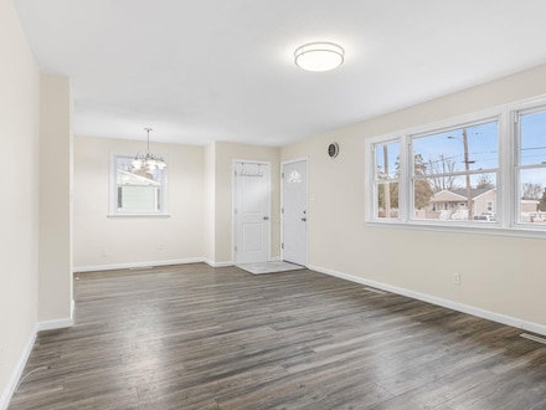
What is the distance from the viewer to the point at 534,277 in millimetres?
3028

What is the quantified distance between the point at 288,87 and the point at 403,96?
141 cm

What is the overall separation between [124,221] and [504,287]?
6273 mm

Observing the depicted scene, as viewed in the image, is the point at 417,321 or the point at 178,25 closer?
the point at 178,25

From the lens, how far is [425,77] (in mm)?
3372

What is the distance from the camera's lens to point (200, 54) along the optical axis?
9.89 ft

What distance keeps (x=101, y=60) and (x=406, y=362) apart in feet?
12.1

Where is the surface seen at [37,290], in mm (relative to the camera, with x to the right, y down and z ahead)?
(-2245, 823, 3393)

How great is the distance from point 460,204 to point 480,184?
12.8 inches

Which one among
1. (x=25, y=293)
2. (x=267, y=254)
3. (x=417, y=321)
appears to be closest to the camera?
(x=25, y=293)

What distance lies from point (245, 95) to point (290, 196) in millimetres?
3274

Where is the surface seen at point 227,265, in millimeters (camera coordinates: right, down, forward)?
(-883, 1224, 6865)

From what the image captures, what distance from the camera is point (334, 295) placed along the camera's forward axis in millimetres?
4501

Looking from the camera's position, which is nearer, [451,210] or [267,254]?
[451,210]

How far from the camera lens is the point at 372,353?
271 cm

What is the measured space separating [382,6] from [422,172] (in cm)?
255

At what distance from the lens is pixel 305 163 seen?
6566mm

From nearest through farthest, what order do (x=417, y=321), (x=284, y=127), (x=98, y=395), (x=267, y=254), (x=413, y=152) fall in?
(x=98, y=395), (x=417, y=321), (x=413, y=152), (x=284, y=127), (x=267, y=254)

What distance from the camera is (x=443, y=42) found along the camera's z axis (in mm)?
2660

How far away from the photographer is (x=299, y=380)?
2.32 m

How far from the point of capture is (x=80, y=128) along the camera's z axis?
5954 millimetres

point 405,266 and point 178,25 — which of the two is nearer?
point 178,25

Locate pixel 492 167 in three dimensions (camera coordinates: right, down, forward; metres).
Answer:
(2.39, -0.41, 3.49)
